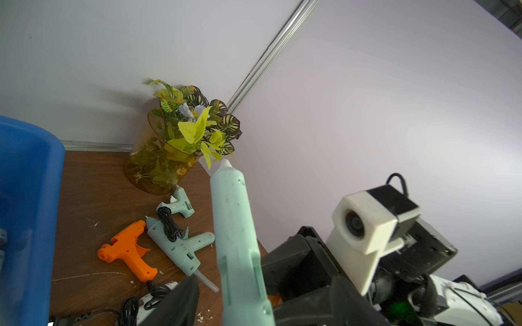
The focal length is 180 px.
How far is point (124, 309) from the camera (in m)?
0.296
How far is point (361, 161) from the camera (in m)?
0.609
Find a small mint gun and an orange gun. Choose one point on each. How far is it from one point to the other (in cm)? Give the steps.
Small mint gun: pixel (181, 203), depth ≈ 52.6 cm
Orange gun: pixel (127, 254), depth ≈ 35.3 cm
Difference in the image plane ≈ 7.5 cm
Depth difference = 52.6 − 35.3 = 17.3 cm
Straight-line distance = √(difference in the image plane² + depth difference²) = √(7.5² + 17.3²) = 18.9 cm
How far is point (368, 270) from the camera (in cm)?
13.9
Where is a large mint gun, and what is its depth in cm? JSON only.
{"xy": [181, 247], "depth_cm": 42.6}
